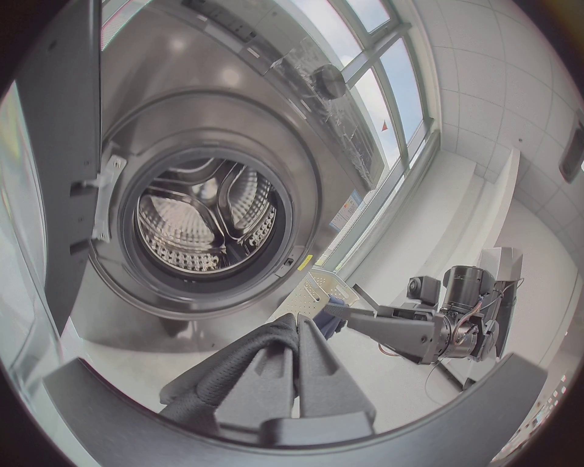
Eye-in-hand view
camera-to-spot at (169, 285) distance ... 0.27 meters
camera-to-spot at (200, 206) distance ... 0.48 meters
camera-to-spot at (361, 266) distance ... 2.28 meters
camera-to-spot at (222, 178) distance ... 0.47 meters
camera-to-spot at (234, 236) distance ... 0.63 meters
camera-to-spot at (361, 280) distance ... 2.25 meters
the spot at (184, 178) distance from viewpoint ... 0.41 meters
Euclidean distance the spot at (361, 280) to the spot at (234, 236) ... 2.20 meters
